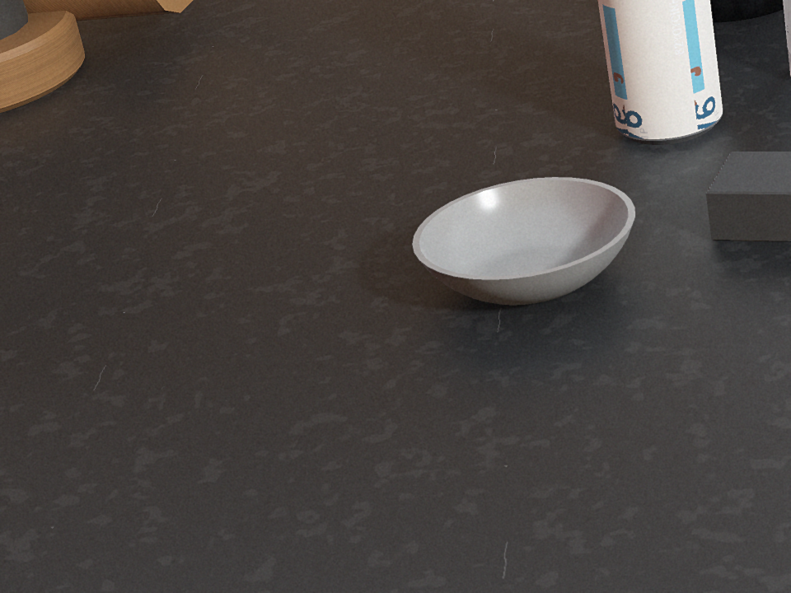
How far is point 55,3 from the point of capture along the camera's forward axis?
3.992 feet

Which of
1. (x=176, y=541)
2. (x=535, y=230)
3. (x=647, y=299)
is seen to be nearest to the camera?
(x=176, y=541)

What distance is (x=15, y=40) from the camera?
1188 millimetres

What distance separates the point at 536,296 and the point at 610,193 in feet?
0.238

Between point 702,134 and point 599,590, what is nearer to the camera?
point 599,590

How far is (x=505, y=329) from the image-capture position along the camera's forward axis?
0.829m

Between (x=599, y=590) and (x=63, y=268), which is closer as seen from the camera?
(x=599, y=590)

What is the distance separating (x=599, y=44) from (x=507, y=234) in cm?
25.0

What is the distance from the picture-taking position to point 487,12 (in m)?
1.184

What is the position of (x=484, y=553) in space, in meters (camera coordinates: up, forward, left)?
(-0.089, 0.688, -0.031)

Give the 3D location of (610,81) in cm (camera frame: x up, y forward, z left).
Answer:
(10.6, 96.9, -10.6)

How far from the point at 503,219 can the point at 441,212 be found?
31mm

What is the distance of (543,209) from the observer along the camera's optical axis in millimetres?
891

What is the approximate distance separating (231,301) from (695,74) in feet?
0.816

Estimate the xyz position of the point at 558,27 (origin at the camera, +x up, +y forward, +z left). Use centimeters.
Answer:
(15.5, 113.9, -9.4)

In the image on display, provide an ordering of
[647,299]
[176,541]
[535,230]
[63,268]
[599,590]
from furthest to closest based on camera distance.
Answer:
[63,268] > [535,230] > [647,299] > [176,541] > [599,590]

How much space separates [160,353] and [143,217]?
0.154 m

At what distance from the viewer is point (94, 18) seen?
124.3 centimetres

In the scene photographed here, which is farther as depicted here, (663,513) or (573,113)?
(573,113)

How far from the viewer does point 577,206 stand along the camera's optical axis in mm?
883

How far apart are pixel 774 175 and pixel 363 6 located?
0.441 m

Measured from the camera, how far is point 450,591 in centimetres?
67.1

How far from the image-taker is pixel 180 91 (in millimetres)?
1160
